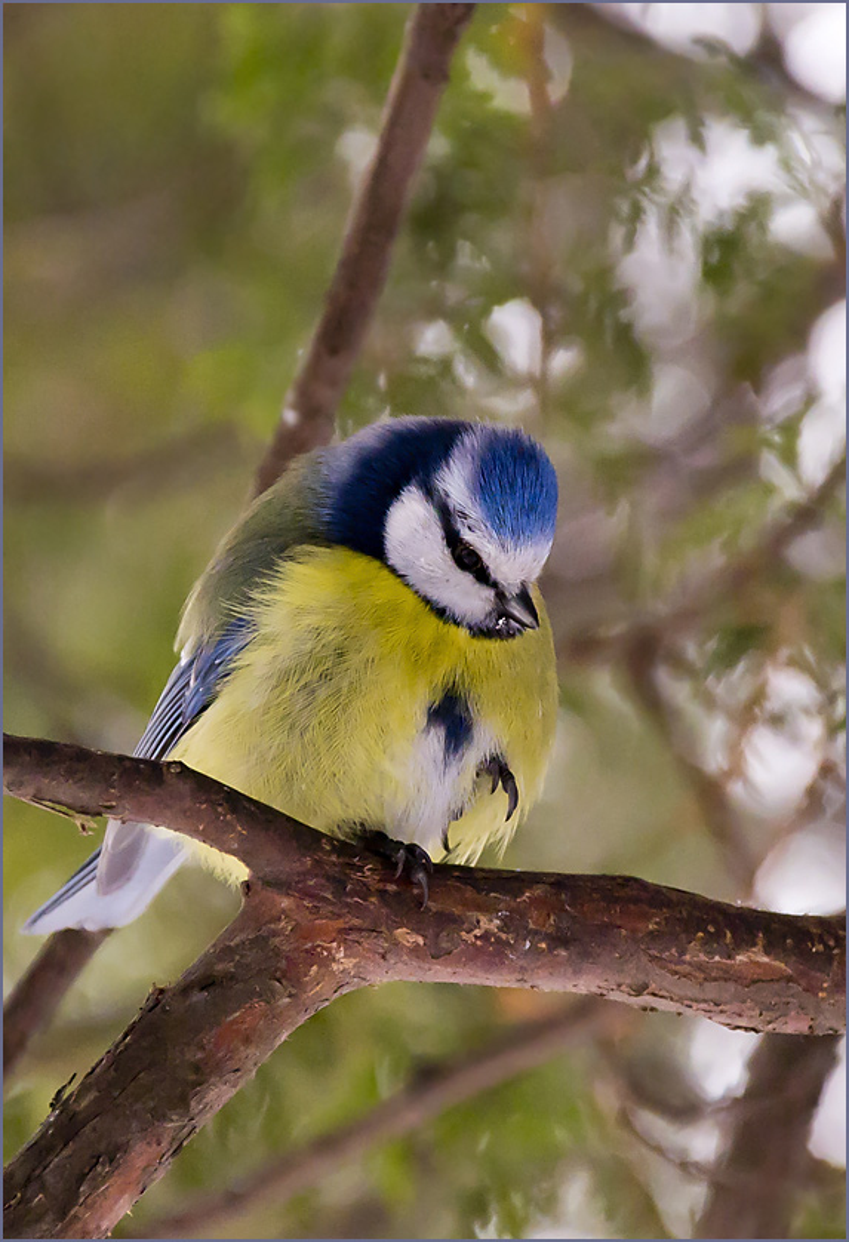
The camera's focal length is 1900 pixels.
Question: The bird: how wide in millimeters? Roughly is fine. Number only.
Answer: 60

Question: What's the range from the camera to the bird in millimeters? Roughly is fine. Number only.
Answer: 275

